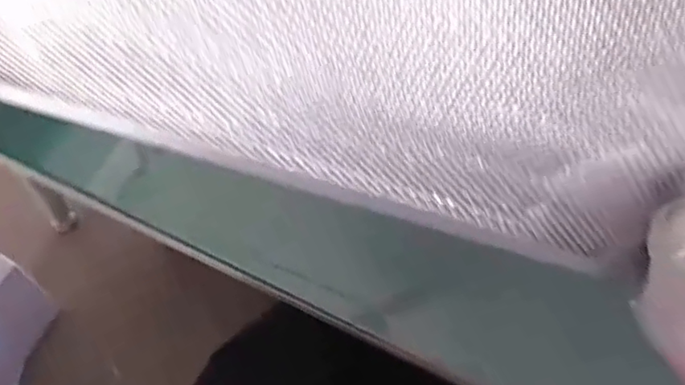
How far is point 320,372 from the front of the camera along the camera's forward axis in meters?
0.625

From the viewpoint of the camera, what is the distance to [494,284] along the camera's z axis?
0.829 m

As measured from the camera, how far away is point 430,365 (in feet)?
1.807

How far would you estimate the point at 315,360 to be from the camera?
0.629m

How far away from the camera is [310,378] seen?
625 millimetres
